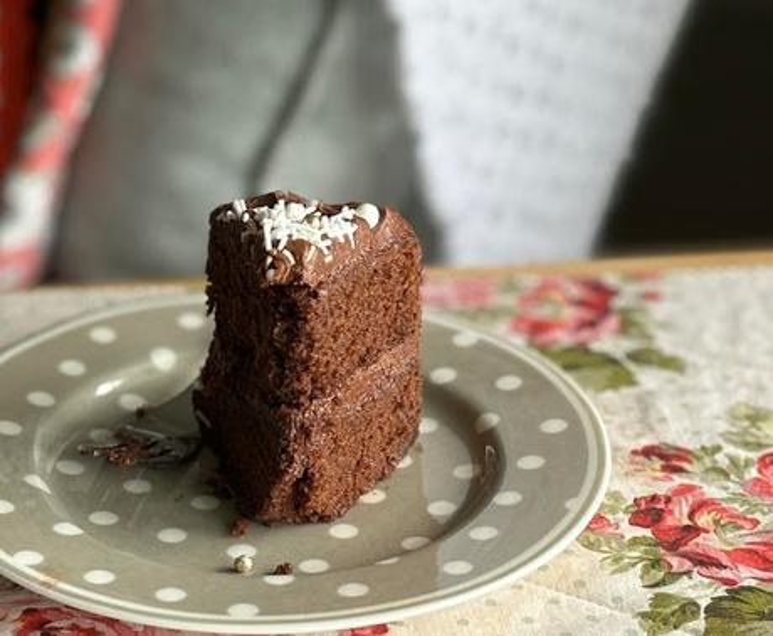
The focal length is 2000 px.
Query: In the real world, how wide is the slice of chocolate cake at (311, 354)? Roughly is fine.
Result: 58 mm
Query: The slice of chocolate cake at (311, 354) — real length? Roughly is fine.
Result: 90 mm
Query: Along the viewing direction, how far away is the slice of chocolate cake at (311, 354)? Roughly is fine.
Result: 554 mm
